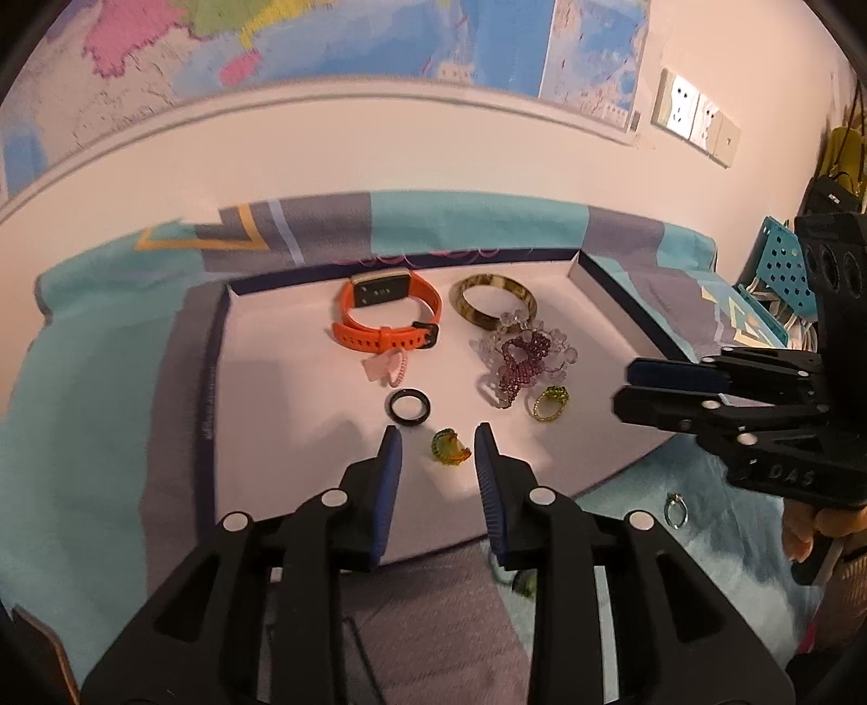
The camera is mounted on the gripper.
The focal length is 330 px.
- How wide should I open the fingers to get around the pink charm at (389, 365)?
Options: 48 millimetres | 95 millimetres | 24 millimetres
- 24 millimetres
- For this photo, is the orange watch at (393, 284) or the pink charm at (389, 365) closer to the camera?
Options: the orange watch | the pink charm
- the pink charm
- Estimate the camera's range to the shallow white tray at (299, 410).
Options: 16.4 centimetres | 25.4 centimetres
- 16.4 centimetres
